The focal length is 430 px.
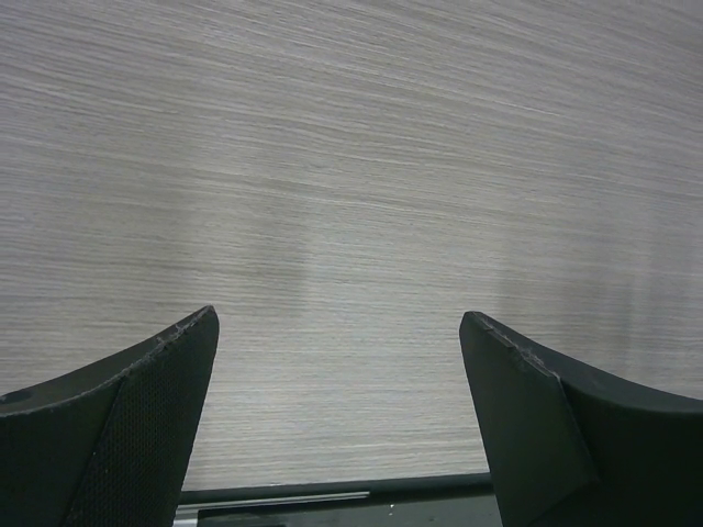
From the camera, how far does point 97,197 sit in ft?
0.935

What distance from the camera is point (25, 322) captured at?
10.82 inches

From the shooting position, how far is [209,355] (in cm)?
13.8

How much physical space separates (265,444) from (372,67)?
304 millimetres

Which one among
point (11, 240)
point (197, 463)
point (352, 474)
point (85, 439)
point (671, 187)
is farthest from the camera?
point (671, 187)

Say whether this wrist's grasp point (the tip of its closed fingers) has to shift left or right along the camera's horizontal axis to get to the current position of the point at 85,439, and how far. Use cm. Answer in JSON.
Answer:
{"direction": "left", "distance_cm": 4.2}

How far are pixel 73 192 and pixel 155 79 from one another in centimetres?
9.4

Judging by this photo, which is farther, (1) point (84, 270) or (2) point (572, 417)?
(1) point (84, 270)

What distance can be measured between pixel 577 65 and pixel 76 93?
418 millimetres

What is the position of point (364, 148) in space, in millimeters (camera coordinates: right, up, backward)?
(9, 92, -341)

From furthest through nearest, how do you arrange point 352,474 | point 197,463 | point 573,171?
point 573,171
point 352,474
point 197,463

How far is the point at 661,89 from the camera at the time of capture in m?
0.435

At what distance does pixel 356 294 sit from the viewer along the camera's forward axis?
34.2 cm

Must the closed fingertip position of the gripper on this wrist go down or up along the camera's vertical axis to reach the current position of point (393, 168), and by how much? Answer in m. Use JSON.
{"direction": "up", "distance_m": 0.097}

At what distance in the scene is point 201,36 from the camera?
30.2cm

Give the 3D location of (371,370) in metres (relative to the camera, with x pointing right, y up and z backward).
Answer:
(0.016, -0.084, -0.348)

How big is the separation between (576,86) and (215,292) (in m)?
0.373

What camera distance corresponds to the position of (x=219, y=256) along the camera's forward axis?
1.016 ft

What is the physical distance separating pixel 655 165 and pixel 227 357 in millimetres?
451

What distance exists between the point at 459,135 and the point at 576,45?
0.157 m

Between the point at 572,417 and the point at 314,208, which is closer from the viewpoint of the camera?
the point at 572,417

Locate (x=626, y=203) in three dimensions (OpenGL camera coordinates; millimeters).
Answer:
(273, 62, -425)

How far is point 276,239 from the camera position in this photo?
322 mm

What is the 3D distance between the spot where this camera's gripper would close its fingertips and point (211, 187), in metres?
0.199

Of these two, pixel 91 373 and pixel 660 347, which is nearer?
pixel 91 373

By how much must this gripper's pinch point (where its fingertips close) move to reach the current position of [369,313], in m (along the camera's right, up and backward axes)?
(0.017, -0.020, -0.197)

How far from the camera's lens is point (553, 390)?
0.280ft
